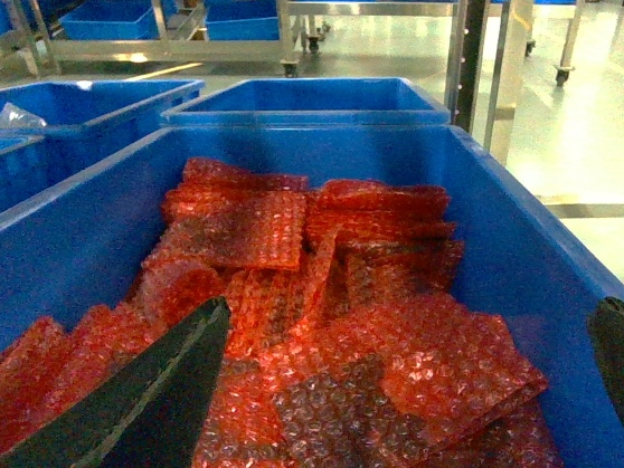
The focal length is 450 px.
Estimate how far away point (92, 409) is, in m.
0.065
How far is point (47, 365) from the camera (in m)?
0.241
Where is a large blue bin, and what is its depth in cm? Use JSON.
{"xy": [266, 102], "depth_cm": 94.7}
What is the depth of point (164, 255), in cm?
39.0
